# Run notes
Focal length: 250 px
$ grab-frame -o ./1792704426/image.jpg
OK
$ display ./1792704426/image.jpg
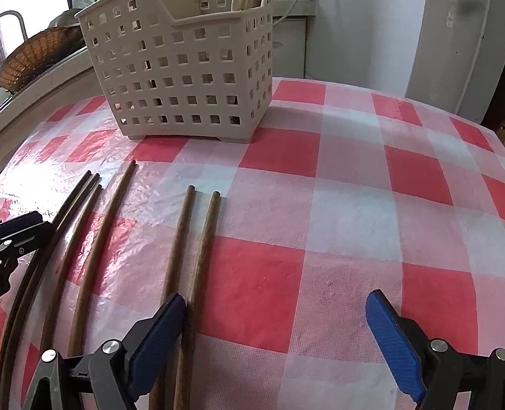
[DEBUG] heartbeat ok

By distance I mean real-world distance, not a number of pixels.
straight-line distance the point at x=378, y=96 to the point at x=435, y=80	17 centimeters
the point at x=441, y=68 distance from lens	28 centimeters
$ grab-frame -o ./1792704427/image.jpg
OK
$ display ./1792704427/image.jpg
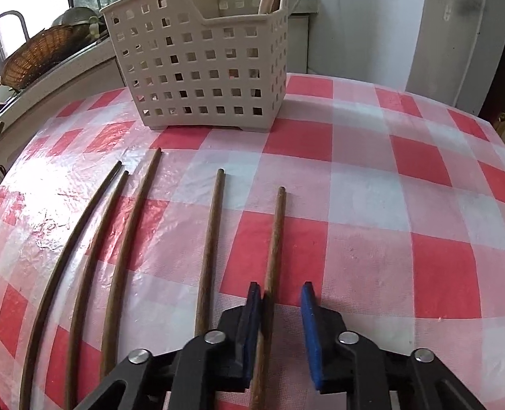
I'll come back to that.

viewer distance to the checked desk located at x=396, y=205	15 centimeters
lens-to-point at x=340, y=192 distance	17 centimeters
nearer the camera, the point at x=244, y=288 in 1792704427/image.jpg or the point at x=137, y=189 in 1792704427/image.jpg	the point at x=244, y=288 in 1792704427/image.jpg
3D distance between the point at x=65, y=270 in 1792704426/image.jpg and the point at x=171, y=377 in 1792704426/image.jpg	11 centimeters
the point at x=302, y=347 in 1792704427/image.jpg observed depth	11 centimeters
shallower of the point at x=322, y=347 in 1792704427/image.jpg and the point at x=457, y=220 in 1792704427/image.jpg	the point at x=322, y=347 in 1792704427/image.jpg
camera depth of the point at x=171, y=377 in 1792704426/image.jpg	9 centimeters
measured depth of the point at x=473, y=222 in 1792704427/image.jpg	14 centimeters
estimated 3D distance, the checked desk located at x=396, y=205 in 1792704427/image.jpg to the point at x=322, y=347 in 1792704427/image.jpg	13 centimeters
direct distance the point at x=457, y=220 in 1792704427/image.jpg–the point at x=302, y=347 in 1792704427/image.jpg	15 centimeters
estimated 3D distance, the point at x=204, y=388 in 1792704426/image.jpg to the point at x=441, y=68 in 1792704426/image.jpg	50 centimeters
